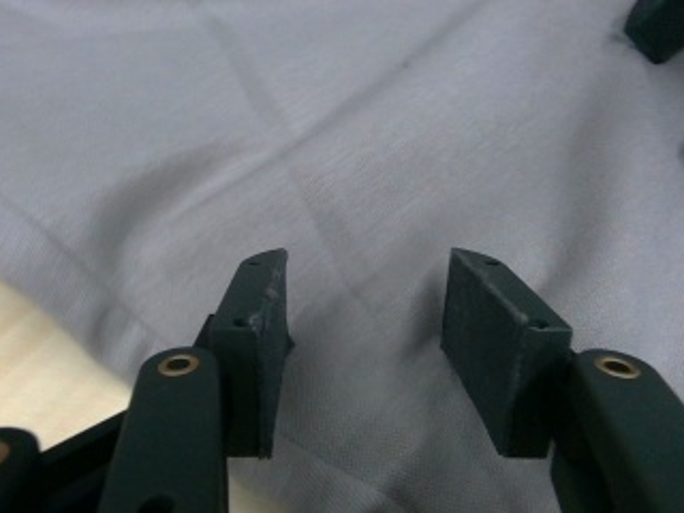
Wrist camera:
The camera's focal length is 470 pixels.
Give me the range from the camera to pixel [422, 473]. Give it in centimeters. ~8.4 centimeters
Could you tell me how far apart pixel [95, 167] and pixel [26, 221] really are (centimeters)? ~2.3 centimeters
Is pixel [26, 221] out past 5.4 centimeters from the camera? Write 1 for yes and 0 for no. 1
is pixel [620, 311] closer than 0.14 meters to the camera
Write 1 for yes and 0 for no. 1
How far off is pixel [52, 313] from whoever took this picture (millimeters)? ~107 millimeters
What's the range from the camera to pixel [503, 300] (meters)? ~0.074 meters
